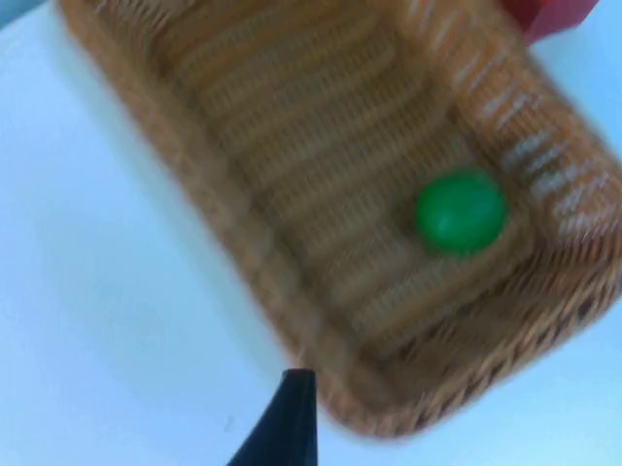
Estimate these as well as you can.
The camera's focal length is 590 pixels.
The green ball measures 5 cm across.
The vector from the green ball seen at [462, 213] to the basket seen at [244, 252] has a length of 13 cm.
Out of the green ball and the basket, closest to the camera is the basket.
